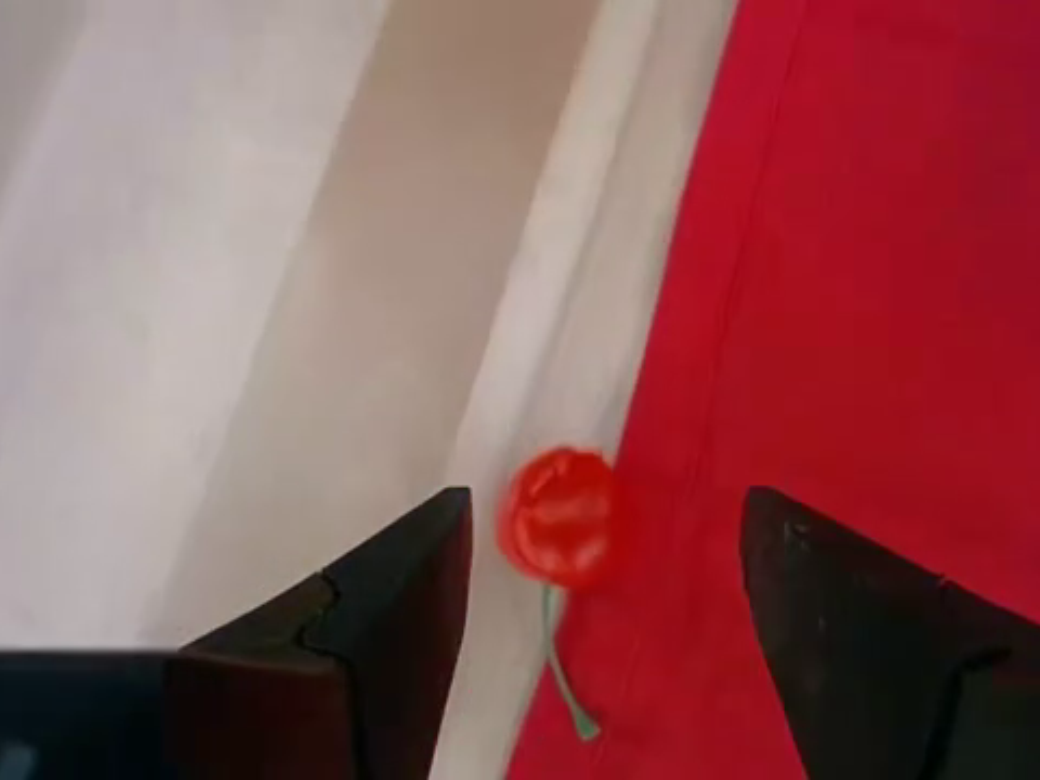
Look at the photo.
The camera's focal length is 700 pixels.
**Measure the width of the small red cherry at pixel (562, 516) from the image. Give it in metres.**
0.022 metres

